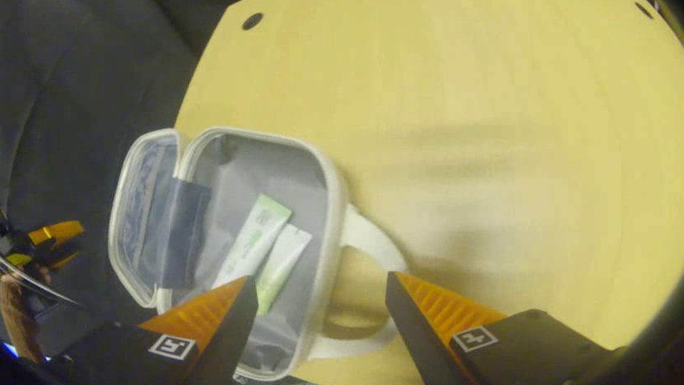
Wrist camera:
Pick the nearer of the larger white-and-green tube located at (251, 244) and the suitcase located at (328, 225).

suitcase

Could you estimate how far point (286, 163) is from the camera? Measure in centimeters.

27.9

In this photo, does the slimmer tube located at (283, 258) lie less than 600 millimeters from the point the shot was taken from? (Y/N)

Y

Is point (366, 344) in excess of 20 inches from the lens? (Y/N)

N

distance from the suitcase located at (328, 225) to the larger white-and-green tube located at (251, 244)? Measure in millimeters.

118

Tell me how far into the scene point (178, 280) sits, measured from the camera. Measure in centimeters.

26.9

